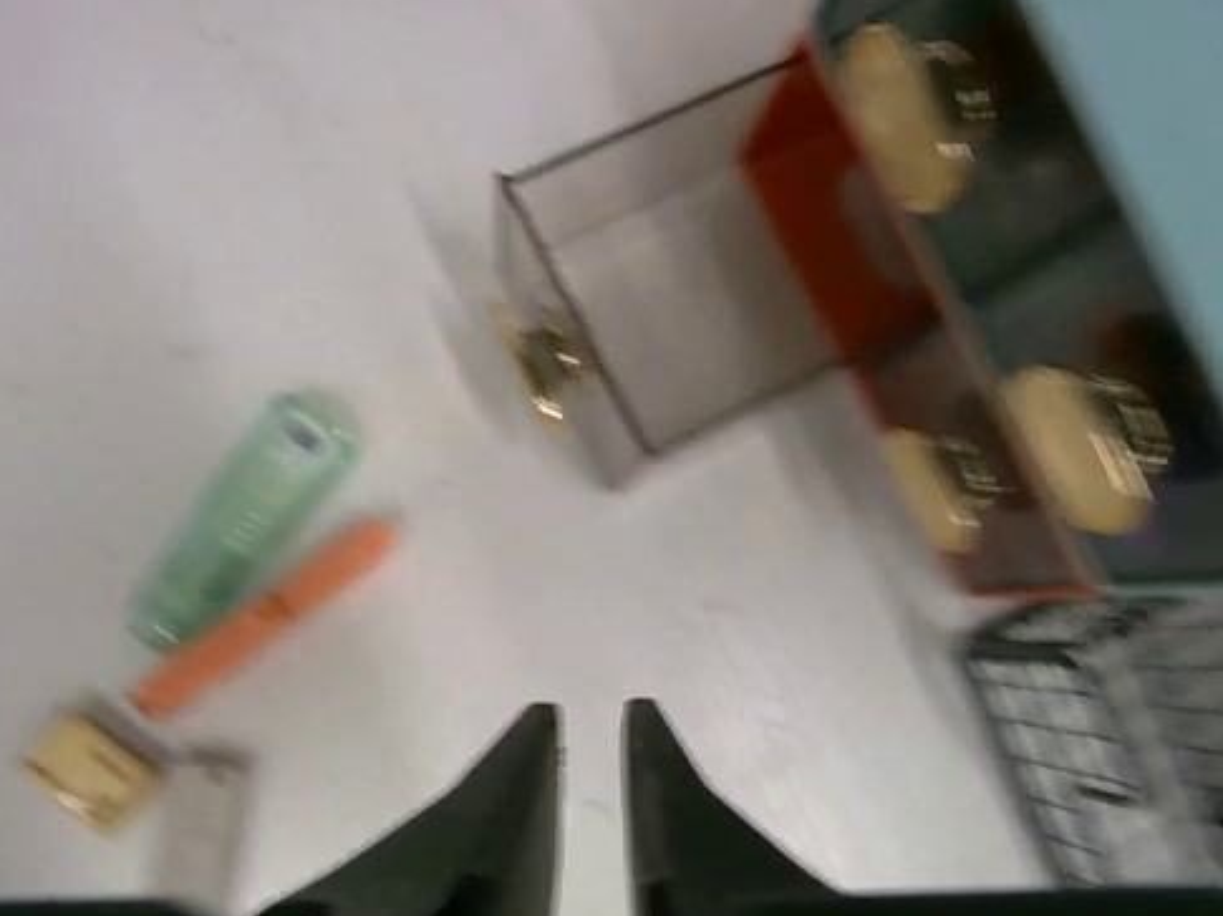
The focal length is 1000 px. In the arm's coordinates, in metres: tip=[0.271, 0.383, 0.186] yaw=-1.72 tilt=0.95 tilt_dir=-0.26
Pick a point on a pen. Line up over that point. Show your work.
Pen: pixel (273, 614)
Spot straight below the gripper: (539, 693)
Error right in the image ≈ -0.075 m
Error up in the image ≈ 0.023 m
Image right, in the arm's axes = (cos(yaw), sin(yaw)) = (cos(-1.72), sin(-1.72)) = (-0.149, -0.989)
Image up, in the arm's axes = (-sin(yaw), cos(yaw)) = (0.989, -0.149)
Move = error right * image right + error up * image up = -0.075 * (-0.149, -0.989) + 0.023 * (0.989, -0.149) = (0.034, 0.071) m
New position = tip + move = (0.271, 0.383) + (0.034, 0.071) = (0.305, 0.454) m
Length of the move = sqrt(0.034^2 + 0.071^2) = 0.079 m
Lined up already (within 0.02 m)? 0.079 >= 0.02, so no
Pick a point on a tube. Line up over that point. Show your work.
Tube: pixel (245, 508)
Spot straight below the gripper: (539, 693)
Error right in the image ≈ -0.085 m
Error up in the image ≈ 0.055 m
Image right, in the arm's axes = (cos(yaw), sin(yaw)) = (cos(-1.72), sin(-1.72)) = (-0.149, -0.989)
Image up, in the arm's axes = (-sin(yaw), cos(yaw)) = (0.989, -0.149)
Move = error right * image right + error up * image up = -0.085 * (-0.149, -0.989) + 0.055 * (0.989, -0.149) = (0.067, 0.076) m
New position = tip + move = (0.271, 0.383) + (0.067, 0.076) = (0.338, 0.459) m
Length of the move = sqrt(0.067^2 + 0.076^2) = 0.101 m
Lined up already (within 0.02 m)? 0.101 >= 0.02, so no
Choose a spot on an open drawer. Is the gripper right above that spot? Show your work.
Open drawer: pixel (651, 321)
Spot straight below the gripper: (539, 693)
Error right in the image ≈ 0.036 m
Error up in the image ≈ 0.117 m
Image right, in the arm's axes = (cos(yaw), sin(yaw)) = (cos(-1.72), sin(-1.72)) = (-0.149, -0.989)
Image up, in the arm's axes = (-sin(yaw), cos(yaw)) = (0.989, -0.149)
Move = error right * image right + error up * image up = 0.036 * (-0.149, -0.989) + 0.117 * (0.989, -0.149) = (0.110, -0.053) m
New position = tip + move = (0.271, 0.383) + (0.110, -0.053) = (0.381, 0.330) m
Length of the move = sqrt(0.110^2 + (-0.053)^2) = 0.122 m
Lined up (within 0.02 m)? 0.122 >= 0.02, so no
